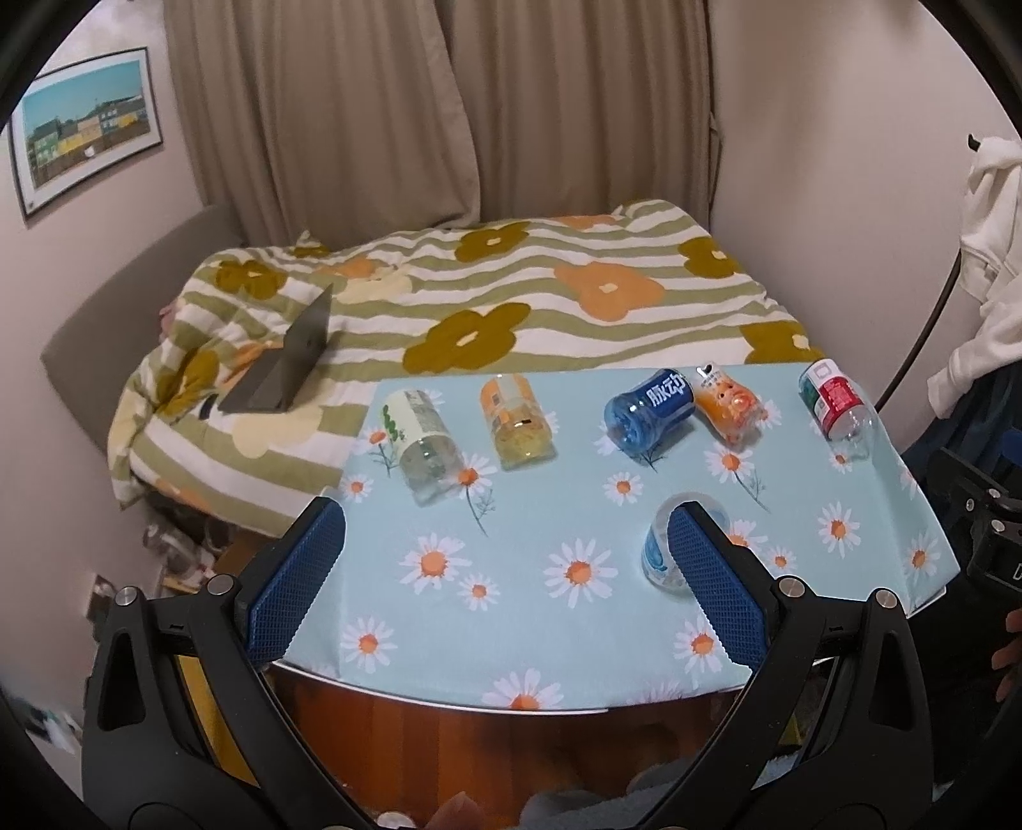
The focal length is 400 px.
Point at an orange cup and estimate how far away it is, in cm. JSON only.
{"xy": [728, 402], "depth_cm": 37.2}
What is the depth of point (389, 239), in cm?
137.3
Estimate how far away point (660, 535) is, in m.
0.269
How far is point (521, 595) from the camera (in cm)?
30.7
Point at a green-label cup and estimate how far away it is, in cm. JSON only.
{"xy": [421, 440], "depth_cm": 37.1}
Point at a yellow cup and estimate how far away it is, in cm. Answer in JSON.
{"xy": [514, 418], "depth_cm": 38.2}
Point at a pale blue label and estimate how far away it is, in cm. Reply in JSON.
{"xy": [658, 555], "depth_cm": 26.7}
